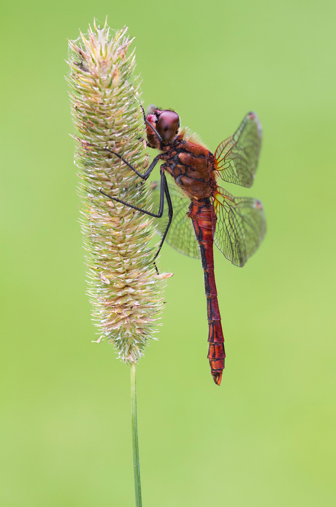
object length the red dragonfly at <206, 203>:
0.04 m.
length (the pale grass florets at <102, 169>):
0.04 m.
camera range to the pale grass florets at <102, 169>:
0.07 m.
